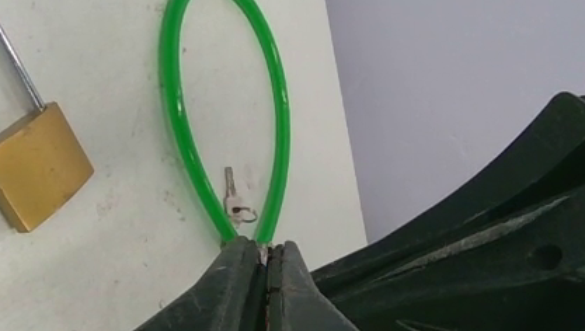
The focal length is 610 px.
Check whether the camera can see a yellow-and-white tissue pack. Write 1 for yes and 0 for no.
0
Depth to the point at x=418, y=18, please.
The depth is 744 millimeters.
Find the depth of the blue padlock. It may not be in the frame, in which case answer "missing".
missing
